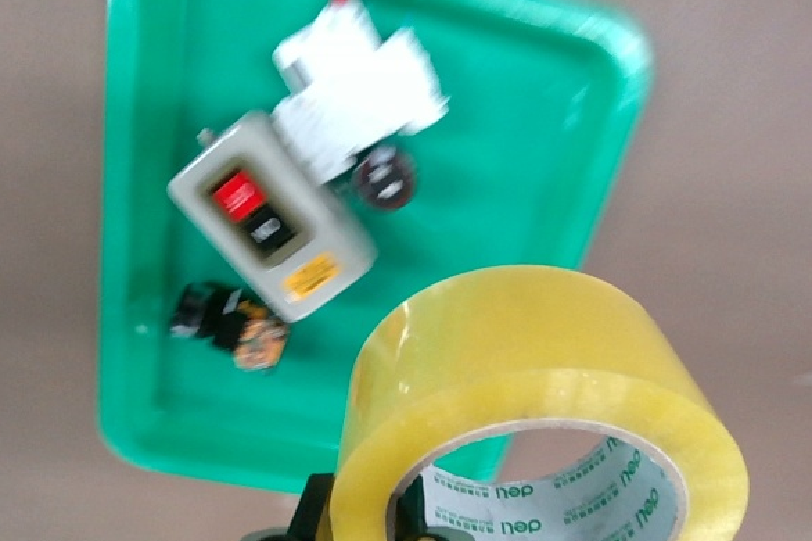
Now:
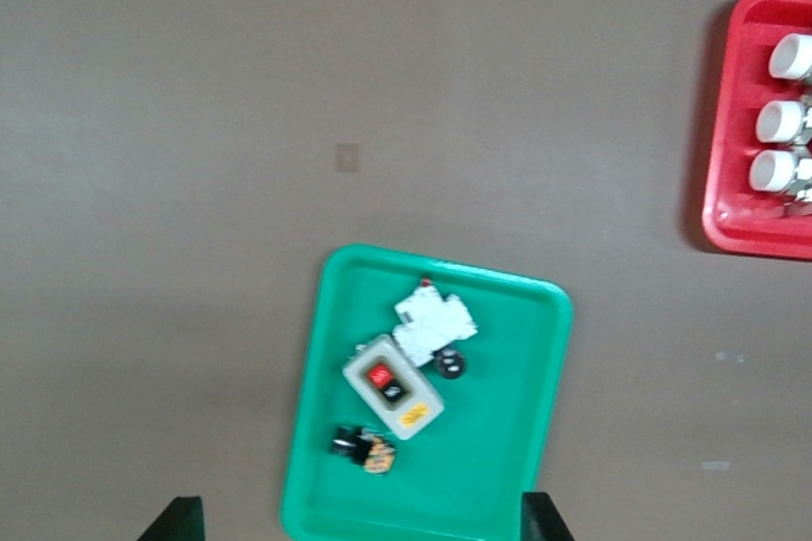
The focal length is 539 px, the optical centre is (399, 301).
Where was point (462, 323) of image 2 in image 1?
[416, 94]
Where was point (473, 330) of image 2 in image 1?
[438, 111]
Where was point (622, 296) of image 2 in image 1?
[748, 62]
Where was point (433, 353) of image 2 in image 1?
[353, 154]
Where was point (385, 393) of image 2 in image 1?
[253, 234]
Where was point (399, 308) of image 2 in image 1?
[283, 54]
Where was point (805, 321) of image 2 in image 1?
out of view
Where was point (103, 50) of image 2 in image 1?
out of view
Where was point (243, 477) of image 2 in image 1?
[39, 360]
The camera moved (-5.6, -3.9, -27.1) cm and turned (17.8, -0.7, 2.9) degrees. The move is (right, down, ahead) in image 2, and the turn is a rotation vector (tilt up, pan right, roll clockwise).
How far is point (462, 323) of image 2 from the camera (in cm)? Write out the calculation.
In image 1: (416, 94)
Lens distortion: small
Without the rotation = (416, 94) rotated by (-17.8, 0.7, -2.9) degrees = (416, 270)
Disparity in y = 270 - 323 = -53 px
Pixels from centre = 270 - 301 = -31 px
Depth = (focal length * move down - pixels from centre * move ahead) / disparity = (539 * (-3.9) - (-31) * (-27.1)) / (-53) = (-2102.1 - 840.1) / (-53) = -2942.2 / (-53) = 55.5 cm
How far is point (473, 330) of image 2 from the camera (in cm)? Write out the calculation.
In image 1: (438, 111)
Lens distortion: small
Without the rotation = (438, 111) rotated by (-17.8, 0.7, -2.9) degrees = (437, 284)
Disparity in y = 284 - 330 = -46 px
Pixels from centre = 284 - 301 = -17 px
Depth = (focal length * move down - pixels from centre * move ahead) / disparity = (539 * (-3.9) - (-17) * (-27.1)) / (-46) = (-2102.1 - 460.7) / (-46) = -2562.8 / (-46) = 55.7 cm
